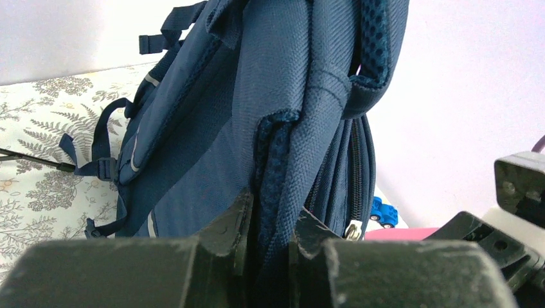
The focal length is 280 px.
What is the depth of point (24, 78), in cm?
42.6
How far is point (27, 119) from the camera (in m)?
0.41
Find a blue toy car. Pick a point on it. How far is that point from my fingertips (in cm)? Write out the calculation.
Where the fingertips would meet: pixel (269, 191), depth ≈ 14.9 cm
Blue toy car: pixel (384, 212), depth ≈ 70.9 cm
Ahead = object depth - fingertip depth = 70.9 - 14.9 = 56.0 cm
Right of the fingertips ≈ 28.7 cm
Down from the fingertips ≈ 12.5 cm
Straight-line distance = √(ahead² + right² + down²) = √(56.0² + 28.7² + 12.5²) = 64.2 cm
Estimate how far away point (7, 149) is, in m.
0.38
